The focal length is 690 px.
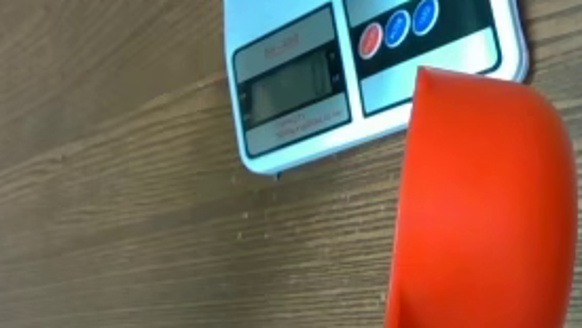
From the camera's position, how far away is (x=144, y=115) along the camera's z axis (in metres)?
0.44

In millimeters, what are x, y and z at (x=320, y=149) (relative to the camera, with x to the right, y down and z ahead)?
(14, -7, 307)

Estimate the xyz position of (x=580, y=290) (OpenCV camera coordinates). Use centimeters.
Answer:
(10.1, 4.4, 22.6)

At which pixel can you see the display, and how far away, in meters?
[288, 85], 0.322 meters

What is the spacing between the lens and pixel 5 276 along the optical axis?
1.791ft

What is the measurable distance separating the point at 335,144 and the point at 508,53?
0.09 meters

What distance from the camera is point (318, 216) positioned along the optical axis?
322 mm

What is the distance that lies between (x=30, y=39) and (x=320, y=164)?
34.7cm

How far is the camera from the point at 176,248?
1.302ft

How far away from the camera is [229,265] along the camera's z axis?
36.2cm

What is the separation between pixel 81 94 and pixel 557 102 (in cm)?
35.6

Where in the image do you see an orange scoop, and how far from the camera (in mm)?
[487,242], 91 mm

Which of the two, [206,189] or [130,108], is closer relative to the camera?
[206,189]

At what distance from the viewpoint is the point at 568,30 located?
0.803 ft

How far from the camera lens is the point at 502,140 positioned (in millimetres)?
96

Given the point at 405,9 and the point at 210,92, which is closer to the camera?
the point at 405,9

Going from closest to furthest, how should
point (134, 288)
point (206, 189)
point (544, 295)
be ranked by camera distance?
point (544, 295) → point (206, 189) → point (134, 288)

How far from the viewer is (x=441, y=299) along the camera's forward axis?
0.297ft
